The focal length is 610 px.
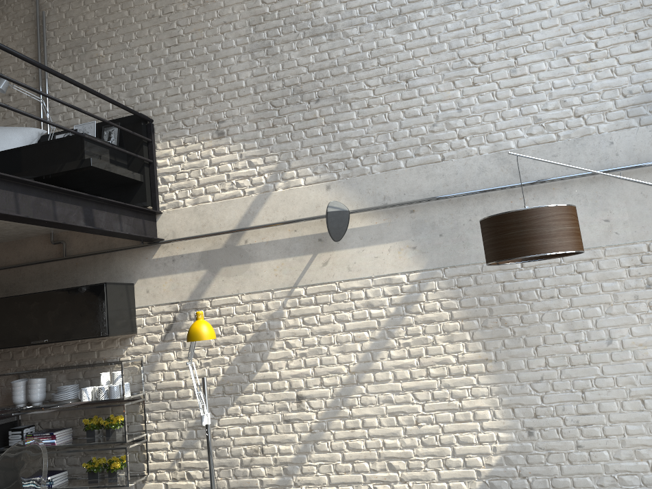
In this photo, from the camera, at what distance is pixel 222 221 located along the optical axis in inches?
197

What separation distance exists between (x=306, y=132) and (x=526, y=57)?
176 cm

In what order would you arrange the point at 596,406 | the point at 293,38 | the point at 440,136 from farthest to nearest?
the point at 293,38, the point at 440,136, the point at 596,406

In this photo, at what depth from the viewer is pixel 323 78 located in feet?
15.9

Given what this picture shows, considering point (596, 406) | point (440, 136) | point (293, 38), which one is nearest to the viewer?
point (596, 406)

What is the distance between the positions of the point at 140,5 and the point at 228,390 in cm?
349

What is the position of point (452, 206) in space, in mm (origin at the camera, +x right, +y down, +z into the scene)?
(932, -284, 4473)

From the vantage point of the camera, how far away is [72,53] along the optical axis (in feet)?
18.3

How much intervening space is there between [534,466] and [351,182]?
2376 mm

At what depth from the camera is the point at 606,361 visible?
4103 millimetres

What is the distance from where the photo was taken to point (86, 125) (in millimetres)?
5321

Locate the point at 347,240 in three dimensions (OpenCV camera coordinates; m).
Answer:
(0.16, -0.03, 4.68)

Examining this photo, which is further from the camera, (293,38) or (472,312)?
(293,38)

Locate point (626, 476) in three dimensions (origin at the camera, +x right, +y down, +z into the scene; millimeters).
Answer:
(1950, 1506, 4025)

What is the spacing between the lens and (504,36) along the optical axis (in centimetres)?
447

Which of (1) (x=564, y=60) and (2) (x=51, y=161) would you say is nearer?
(1) (x=564, y=60)

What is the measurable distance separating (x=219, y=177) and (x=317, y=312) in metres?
1.39

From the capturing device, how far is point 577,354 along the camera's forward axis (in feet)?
13.7

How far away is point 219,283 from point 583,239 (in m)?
2.78

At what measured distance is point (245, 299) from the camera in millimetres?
4879

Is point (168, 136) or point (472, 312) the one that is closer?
point (472, 312)

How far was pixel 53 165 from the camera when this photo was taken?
4.56 metres

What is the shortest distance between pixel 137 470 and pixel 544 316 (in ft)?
11.1
